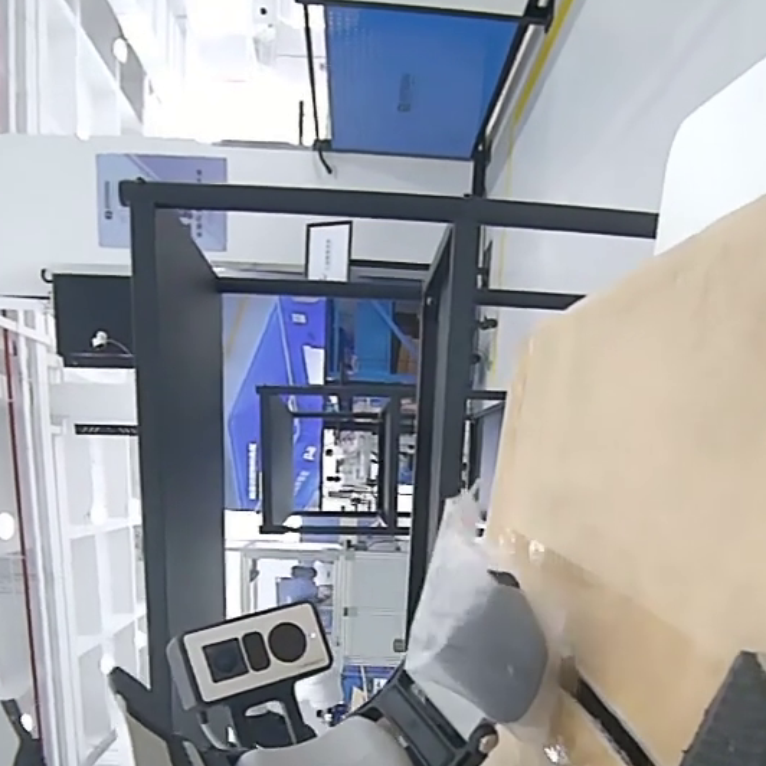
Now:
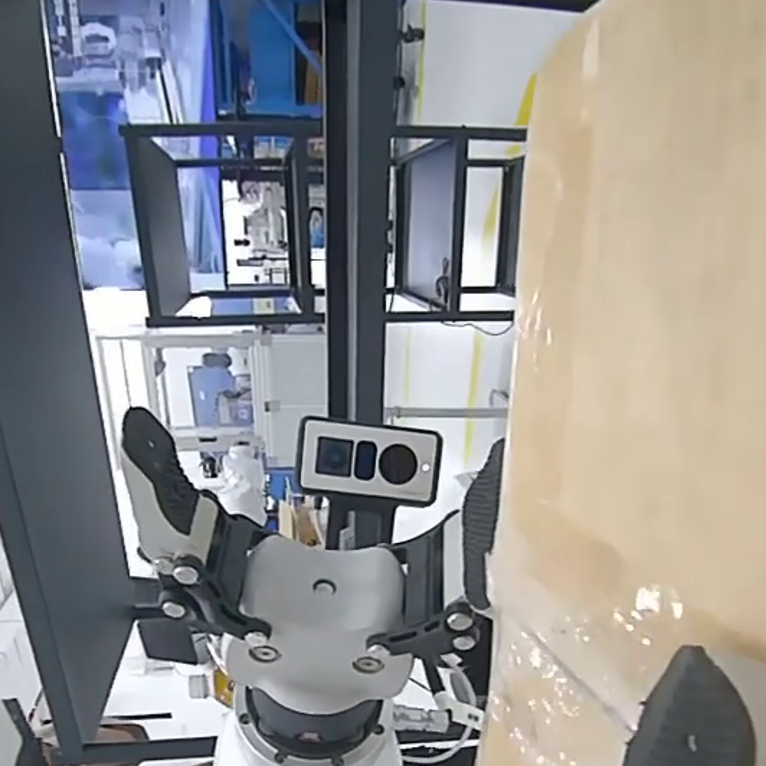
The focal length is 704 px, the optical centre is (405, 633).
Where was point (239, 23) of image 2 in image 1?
[348, 314]
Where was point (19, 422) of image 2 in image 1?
[173, 584]
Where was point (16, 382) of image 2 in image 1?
[176, 555]
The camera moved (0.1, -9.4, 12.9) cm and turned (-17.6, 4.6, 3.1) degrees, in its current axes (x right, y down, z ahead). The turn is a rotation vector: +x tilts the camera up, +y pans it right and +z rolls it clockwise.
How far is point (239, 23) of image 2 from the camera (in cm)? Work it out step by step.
Same point in image 1: (348, 314)
Lens distortion: too large to triangulate
Estimated depth ≈ 278.7 cm
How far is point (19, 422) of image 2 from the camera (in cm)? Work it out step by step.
Same point in image 1: (173, 584)
Lens distortion: too large to triangulate
Estimated depth ≈ 62.9 cm
